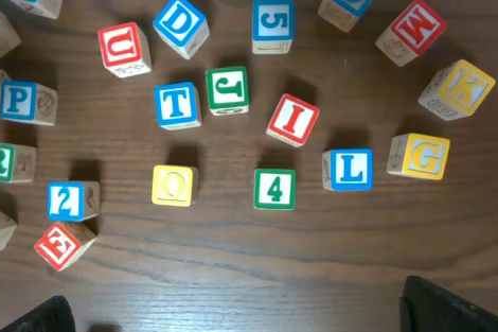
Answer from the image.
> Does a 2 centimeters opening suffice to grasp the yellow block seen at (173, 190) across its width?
no
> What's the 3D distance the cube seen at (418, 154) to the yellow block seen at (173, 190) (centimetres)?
18.4
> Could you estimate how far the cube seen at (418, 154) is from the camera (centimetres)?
25.1
